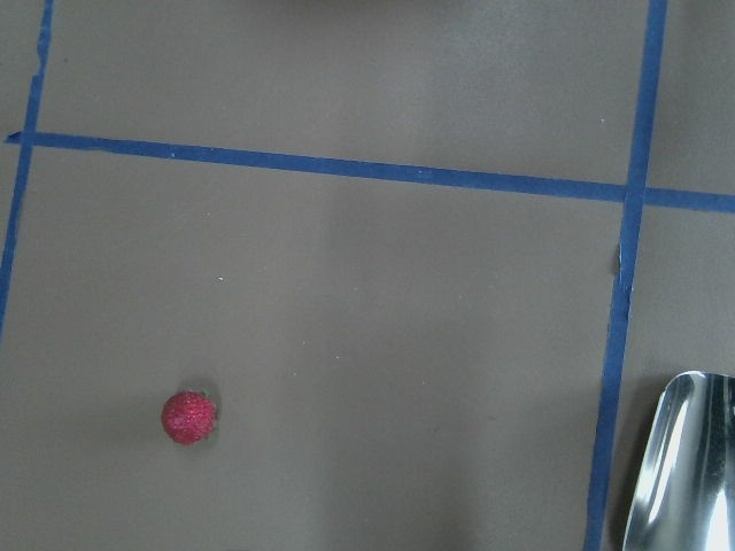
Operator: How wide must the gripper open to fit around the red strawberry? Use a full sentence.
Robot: For the red strawberry, the width is 3.1 cm.
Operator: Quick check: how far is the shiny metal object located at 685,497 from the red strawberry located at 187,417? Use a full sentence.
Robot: The 3D distance between the shiny metal object located at 685,497 and the red strawberry located at 187,417 comes to 28.1 cm.
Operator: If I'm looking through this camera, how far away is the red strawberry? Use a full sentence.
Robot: The red strawberry has a depth from the camera of 31.7 cm.
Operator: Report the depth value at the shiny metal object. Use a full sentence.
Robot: The camera is separated from the shiny metal object by 28.3 cm.
